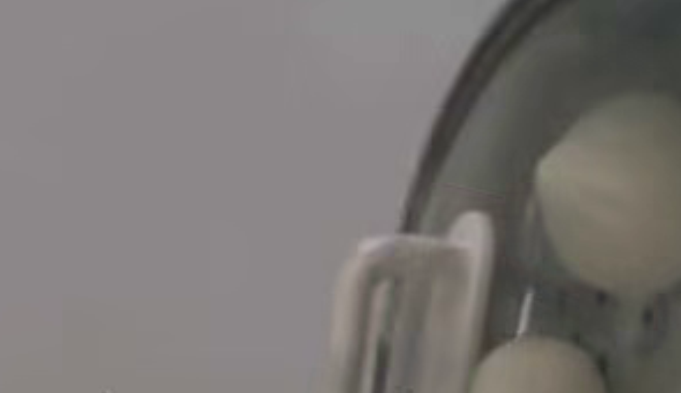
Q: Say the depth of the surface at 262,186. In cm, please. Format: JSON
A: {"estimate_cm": 61.6}
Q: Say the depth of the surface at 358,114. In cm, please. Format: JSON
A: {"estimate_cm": 65.5}
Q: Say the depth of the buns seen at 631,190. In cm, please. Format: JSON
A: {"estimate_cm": 28.6}
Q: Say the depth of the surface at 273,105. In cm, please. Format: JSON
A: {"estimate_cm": 63.5}
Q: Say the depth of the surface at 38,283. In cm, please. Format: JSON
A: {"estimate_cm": 54.1}
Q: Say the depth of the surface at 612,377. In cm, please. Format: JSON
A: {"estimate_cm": 32.0}
